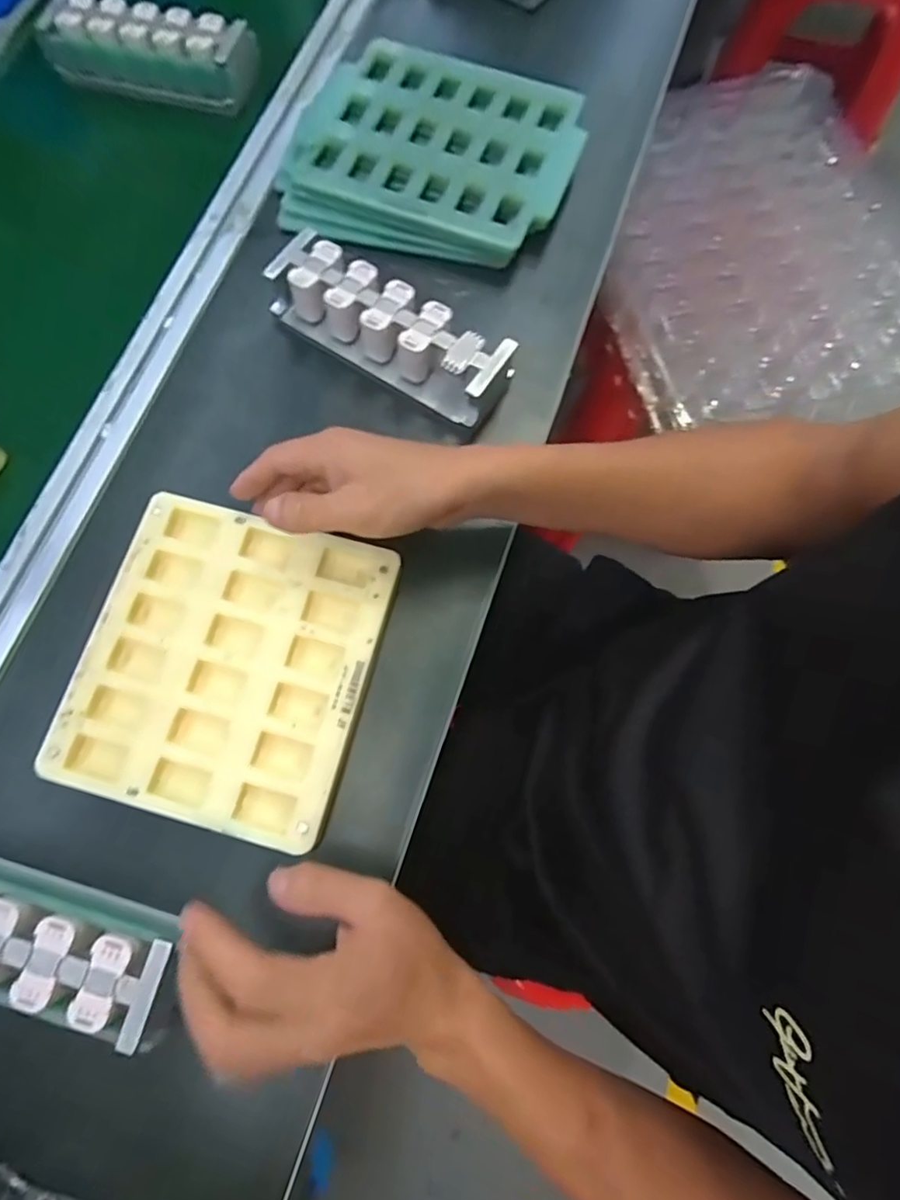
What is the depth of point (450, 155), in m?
0.492
